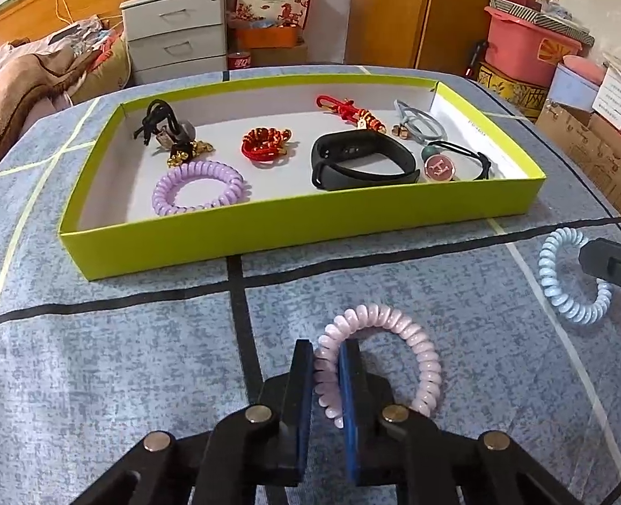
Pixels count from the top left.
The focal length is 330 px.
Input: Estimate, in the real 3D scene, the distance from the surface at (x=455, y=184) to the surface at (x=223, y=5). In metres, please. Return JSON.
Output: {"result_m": 1.221}
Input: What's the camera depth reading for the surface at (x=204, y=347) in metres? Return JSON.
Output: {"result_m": 0.125}
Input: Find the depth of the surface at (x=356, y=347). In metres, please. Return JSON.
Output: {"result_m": 0.113}
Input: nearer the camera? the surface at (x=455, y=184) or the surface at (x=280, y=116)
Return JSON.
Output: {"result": "surface at (x=455, y=184)"}
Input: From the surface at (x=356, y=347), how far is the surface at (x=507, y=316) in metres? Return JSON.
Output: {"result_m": 0.085}
